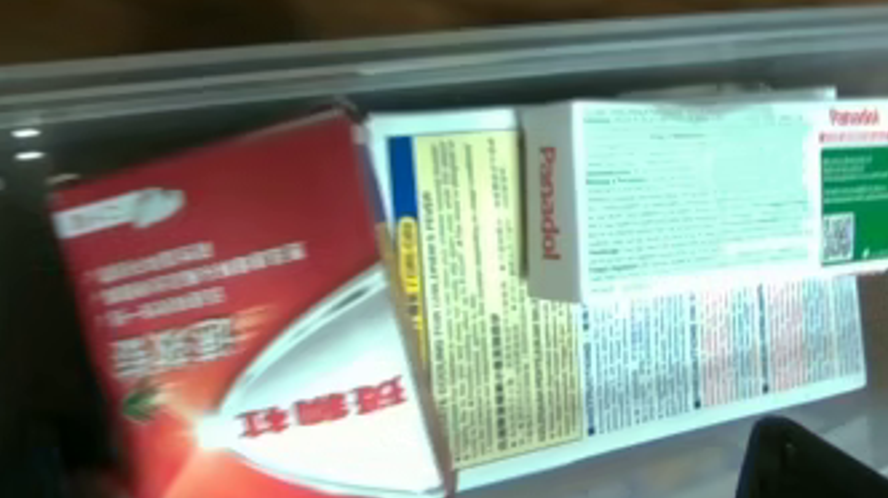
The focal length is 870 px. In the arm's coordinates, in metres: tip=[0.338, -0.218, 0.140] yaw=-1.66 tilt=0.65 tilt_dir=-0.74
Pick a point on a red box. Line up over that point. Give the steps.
Red box: at (247, 336)
Spot straight below the gripper: (186, 342)
Gap right in the picture ≈ 0.011 m
Gap up in the picture ≈ 0.001 m
Picture right, in the arm's axes = (cos(yaw), sin(yaw)) = (cos(-1.66), sin(-1.66)) = (-0.089, -0.996)
Picture up, in the arm's axes = (-sin(yaw), cos(yaw)) = (0.996, -0.089)
Move = gap right × picture right + gap up × picture up = 0.011 × (-0.089, -0.996) + 0.001 × (0.996, -0.089) = (0.000, -0.011) m
Target = tip + move = (0.338, -0.218) + (0.000, -0.011) = (0.338, -0.229) m
Distance to move = √(0.000² + (-0.011)²) = 0.011 m
Lined up to begin with (within 0.02 m)? 0.011 < 0.02, so yes
